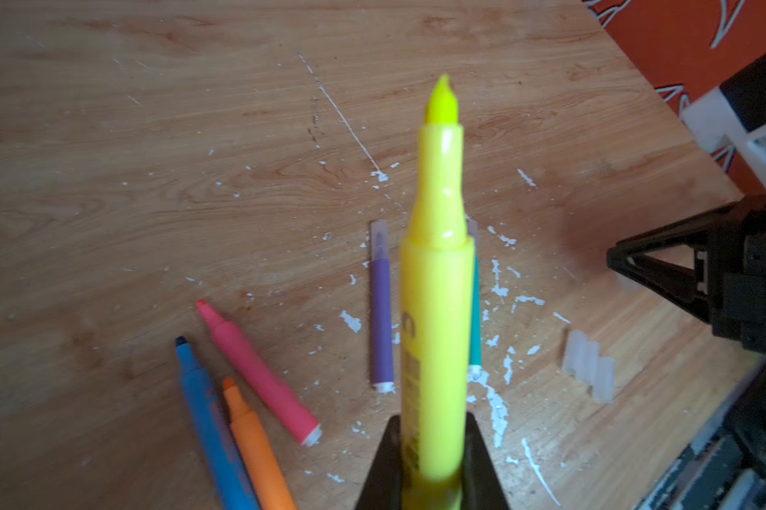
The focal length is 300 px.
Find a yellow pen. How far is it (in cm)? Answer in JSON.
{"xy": [437, 247], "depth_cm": 5.8}
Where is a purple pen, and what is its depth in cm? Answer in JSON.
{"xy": [380, 275], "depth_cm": 25.4}
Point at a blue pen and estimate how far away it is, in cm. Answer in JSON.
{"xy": [213, 430], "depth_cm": 18.4}
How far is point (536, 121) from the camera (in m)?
0.41
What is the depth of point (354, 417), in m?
0.22
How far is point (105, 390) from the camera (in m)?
0.19
